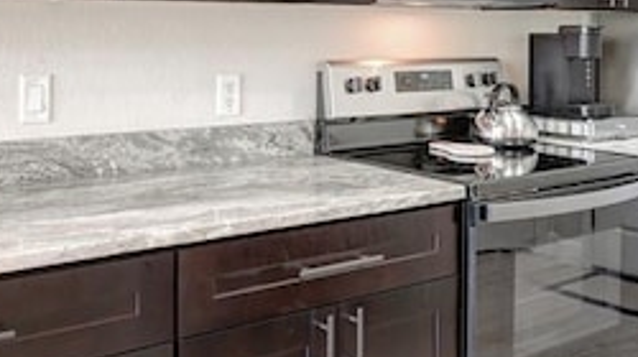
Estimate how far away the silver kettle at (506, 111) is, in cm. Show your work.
Endpoints: (505, 81), (505, 149)
Real size ≈ 22.7 cm
Size in pixels = 149 − 81 = 68 px
Focal length ≈ 850 px
Depth = focal length × real size ÷ size in pixels = 850 × 22.7 ÷ 68 = 283.8 cm
